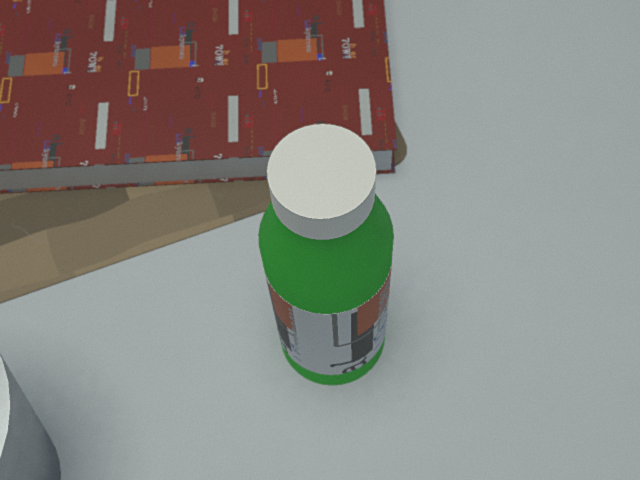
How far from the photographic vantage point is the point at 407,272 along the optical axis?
38.2 cm

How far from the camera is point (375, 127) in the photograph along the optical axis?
387mm

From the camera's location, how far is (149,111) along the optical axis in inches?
15.54

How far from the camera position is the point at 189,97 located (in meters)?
0.397

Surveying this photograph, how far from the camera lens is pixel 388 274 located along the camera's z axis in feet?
0.965

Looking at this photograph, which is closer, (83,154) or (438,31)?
(83,154)

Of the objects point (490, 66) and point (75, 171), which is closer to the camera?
point (75, 171)

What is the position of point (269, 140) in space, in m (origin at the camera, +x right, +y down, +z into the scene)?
(-0.022, -0.043, 0.386)

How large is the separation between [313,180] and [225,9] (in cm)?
19.7

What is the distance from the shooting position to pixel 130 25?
41.6 centimetres

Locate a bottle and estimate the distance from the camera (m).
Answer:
(327,254), 0.262 m

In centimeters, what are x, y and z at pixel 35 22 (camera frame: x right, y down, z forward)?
(-13.2, -10.1, 41.8)

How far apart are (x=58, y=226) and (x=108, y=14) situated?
10.3cm

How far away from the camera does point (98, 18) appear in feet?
1.371

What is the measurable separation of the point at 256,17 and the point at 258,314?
139mm

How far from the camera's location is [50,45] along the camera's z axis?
0.412 meters

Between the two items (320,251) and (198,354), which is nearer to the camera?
(320,251)

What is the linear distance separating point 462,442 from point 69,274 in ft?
0.583
